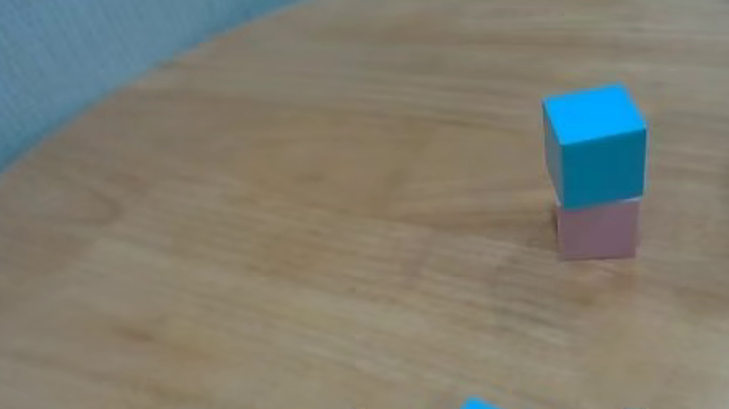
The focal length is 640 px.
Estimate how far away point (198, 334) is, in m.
0.261
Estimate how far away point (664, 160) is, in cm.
29.3
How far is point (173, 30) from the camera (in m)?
0.448
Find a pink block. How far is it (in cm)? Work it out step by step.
Location: (602, 230)
Opposite edges: (557, 233), (639, 227)
Span in the image = √((639 − 557)² + (233 − 227)²) = 82 px
True span ≈ 3.1 cm
Depth = focal length × true span / span in the image = 640 × 3.1 / 82 = 24.2 cm
